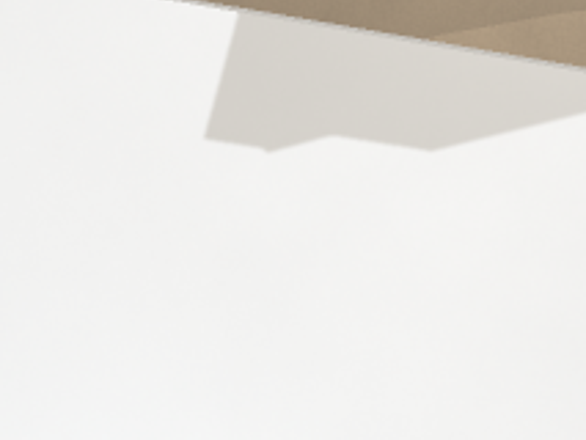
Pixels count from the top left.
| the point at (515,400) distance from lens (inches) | 6 |
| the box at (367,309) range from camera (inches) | 6 |
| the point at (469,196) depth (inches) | 6 |
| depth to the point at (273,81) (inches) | 6 |
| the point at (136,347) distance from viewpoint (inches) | 6 |
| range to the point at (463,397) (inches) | 6 |
